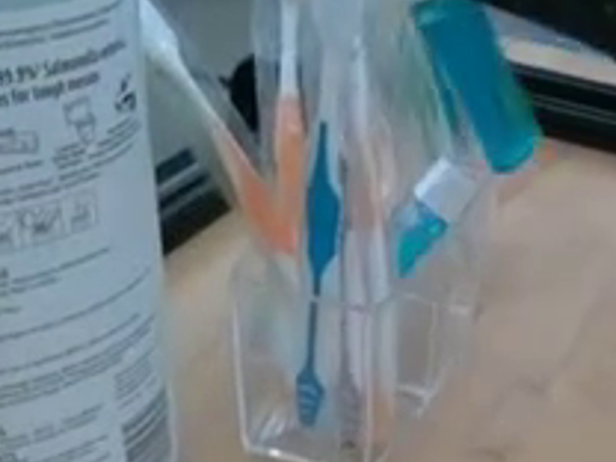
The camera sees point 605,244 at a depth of 20 inches.
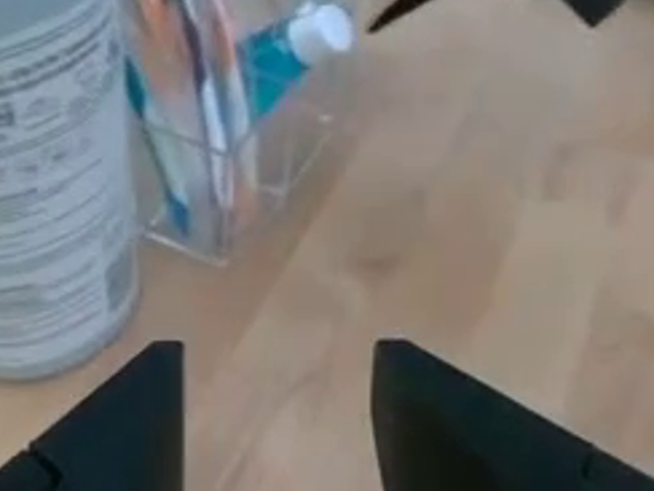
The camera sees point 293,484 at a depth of 14 inches.
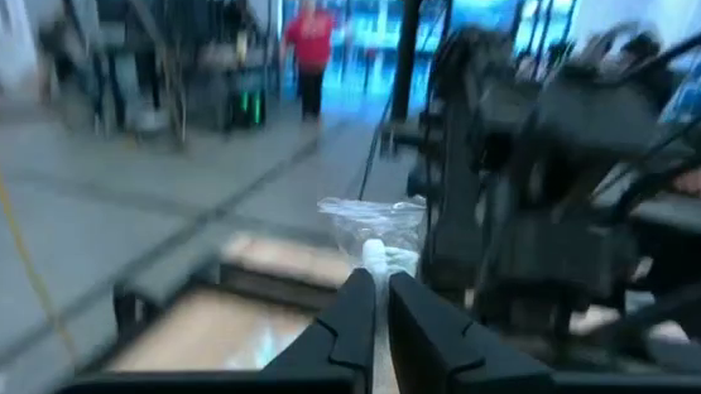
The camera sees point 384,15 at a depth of 201 inches.
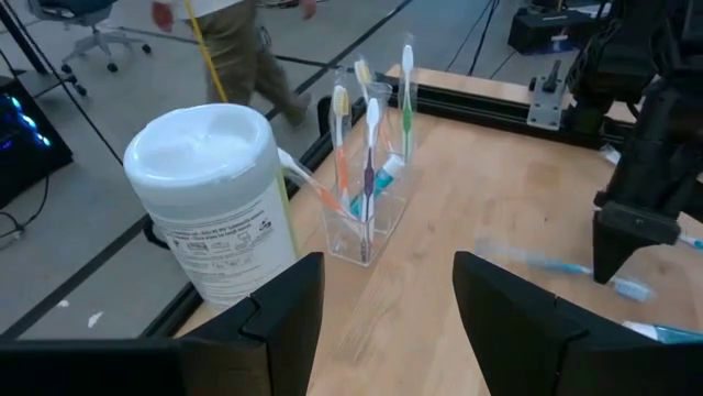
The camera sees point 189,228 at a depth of 10 inches.
